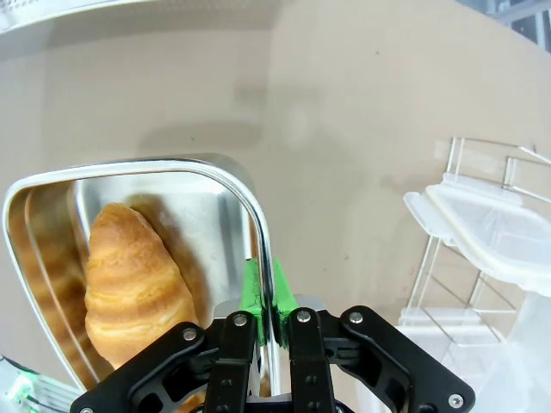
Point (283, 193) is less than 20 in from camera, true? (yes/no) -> yes
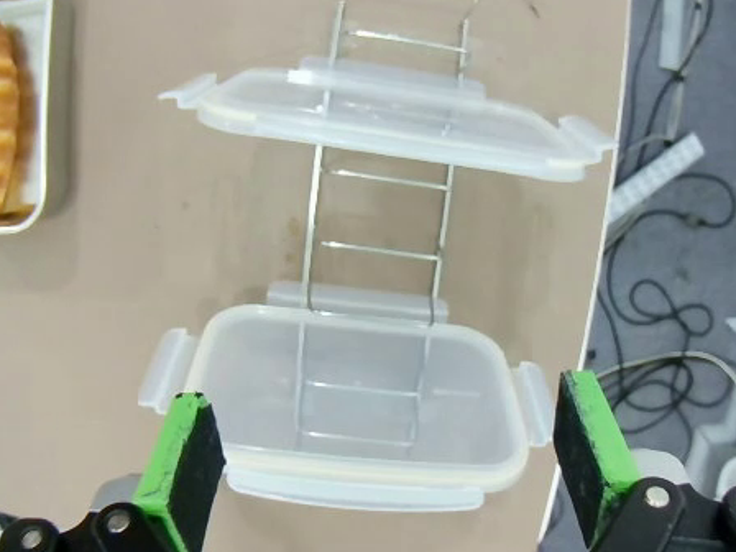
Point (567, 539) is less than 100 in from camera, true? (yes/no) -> yes
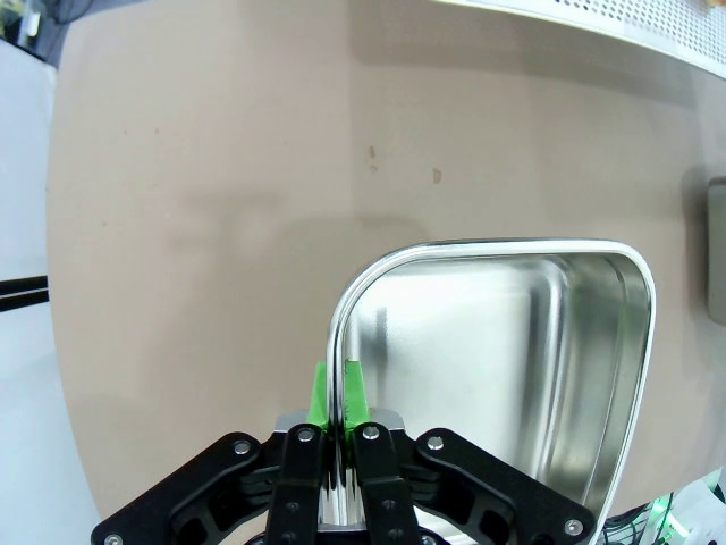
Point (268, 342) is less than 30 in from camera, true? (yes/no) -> yes
